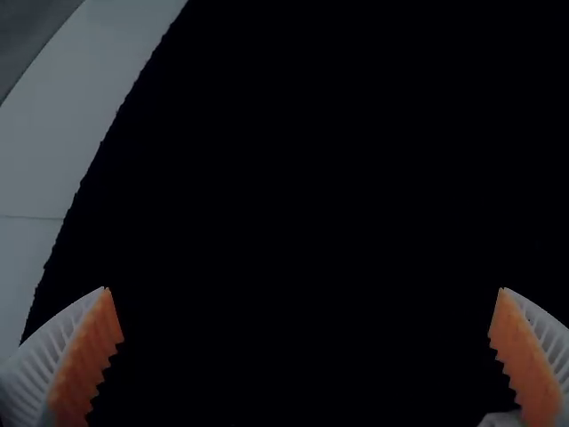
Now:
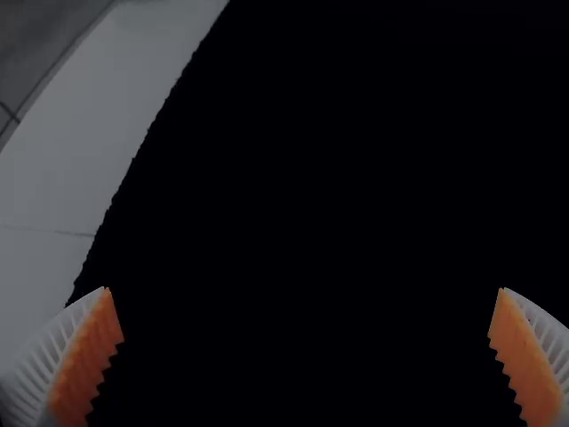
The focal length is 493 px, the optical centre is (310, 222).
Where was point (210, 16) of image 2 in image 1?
[182, 0]
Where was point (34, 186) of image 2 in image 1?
[8, 173]
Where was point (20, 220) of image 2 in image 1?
out of view
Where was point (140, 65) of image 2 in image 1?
[113, 50]
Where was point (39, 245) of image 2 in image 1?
[12, 232]
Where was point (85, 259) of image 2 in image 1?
[54, 244]
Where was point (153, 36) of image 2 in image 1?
[126, 22]
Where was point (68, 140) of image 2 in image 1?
[41, 126]
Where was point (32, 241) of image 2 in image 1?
[5, 228]
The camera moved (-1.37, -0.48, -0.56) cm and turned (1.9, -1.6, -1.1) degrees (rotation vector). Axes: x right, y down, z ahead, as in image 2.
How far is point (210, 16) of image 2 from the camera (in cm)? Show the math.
Match in image 1: (182, 0)
Lens distortion: too large to triangulate
Depth ~ 55.3 cm
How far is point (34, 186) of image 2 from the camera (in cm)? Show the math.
Match in image 1: (8, 173)
Lens distortion: too large to triangulate
Depth ~ 37.8 cm
